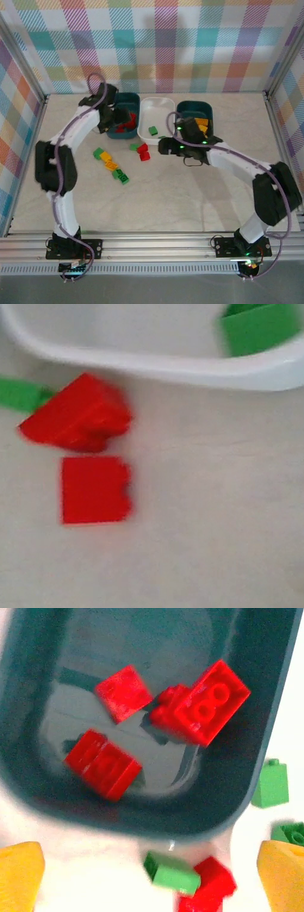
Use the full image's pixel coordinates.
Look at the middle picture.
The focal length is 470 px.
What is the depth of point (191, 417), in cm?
22.8
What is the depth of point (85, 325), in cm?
24.3
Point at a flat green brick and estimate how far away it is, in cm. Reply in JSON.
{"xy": [16, 392], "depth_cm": 23.5}
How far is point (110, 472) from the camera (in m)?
0.225
